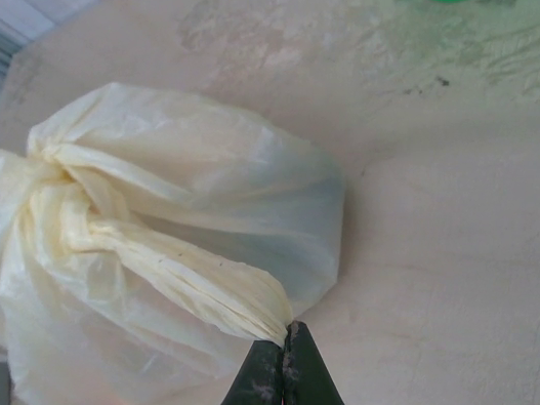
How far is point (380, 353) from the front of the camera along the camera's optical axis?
25.6 cm

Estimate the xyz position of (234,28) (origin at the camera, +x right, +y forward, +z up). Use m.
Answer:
(-0.039, 0.447, 0.192)

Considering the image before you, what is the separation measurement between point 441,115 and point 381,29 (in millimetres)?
103

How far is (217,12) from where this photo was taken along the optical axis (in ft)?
1.554

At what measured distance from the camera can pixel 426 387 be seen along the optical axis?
23.5cm

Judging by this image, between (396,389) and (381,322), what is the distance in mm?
40

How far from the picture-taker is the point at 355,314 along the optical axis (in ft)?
0.894

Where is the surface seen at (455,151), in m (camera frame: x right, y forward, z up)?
(0.127, 0.272, 0.035)

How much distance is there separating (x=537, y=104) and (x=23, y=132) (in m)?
0.686

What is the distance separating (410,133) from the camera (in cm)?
29.4

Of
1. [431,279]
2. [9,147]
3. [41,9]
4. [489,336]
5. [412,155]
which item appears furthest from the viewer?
[41,9]

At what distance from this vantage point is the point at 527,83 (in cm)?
26.2

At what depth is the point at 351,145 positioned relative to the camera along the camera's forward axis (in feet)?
1.041

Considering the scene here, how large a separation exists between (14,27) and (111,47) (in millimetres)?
337

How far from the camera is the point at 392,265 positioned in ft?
0.885

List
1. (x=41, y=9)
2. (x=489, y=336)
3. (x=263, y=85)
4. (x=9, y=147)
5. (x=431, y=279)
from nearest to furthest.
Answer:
1. (x=489, y=336)
2. (x=431, y=279)
3. (x=263, y=85)
4. (x=9, y=147)
5. (x=41, y=9)

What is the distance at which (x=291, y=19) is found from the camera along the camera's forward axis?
402 mm

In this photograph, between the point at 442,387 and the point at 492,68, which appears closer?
the point at 442,387

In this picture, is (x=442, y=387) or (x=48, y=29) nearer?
(x=442, y=387)

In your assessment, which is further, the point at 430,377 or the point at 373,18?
the point at 373,18

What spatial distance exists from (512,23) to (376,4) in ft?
0.378

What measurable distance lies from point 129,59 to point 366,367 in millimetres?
482

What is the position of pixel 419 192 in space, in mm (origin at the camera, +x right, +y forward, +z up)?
(103, 276, 7)
